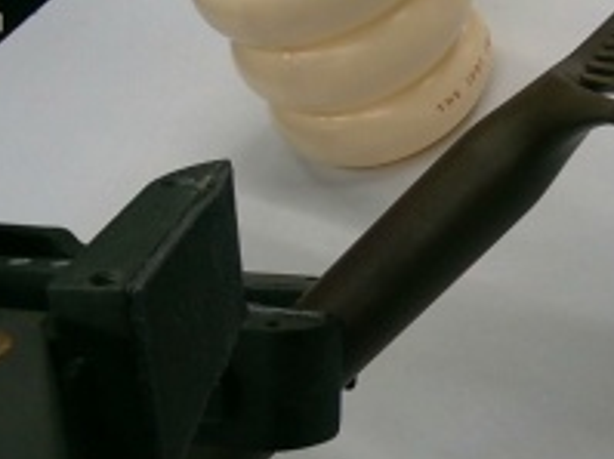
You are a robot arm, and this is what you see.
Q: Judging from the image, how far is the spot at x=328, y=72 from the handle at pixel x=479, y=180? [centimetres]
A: Around 14.2cm, point to point.
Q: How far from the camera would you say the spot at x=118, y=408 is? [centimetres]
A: That's 7.4cm.
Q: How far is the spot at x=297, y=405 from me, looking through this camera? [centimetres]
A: It's roughly 11.8cm from the lens.
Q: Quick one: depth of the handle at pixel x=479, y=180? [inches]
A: The camera is 4.4in from the handle at pixel x=479, y=180.
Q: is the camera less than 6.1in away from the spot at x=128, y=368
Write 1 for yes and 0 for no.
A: 1
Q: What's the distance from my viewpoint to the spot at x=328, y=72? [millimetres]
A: I'd say 244mm.
